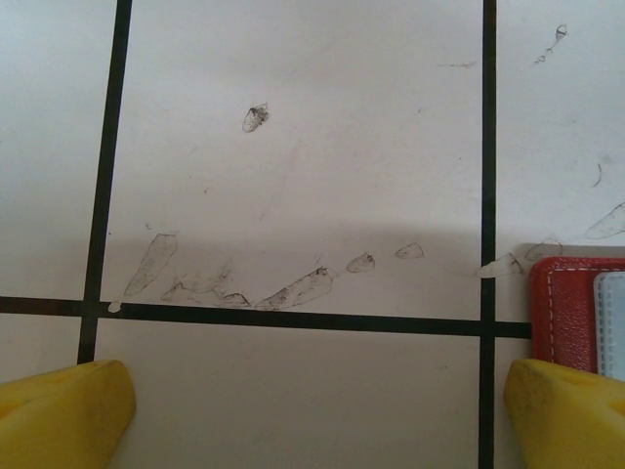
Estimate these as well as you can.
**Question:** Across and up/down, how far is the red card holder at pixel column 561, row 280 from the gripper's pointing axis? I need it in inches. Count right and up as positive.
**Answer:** 2.4, 0.8

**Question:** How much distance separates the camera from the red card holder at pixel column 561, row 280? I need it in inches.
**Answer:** 3.7

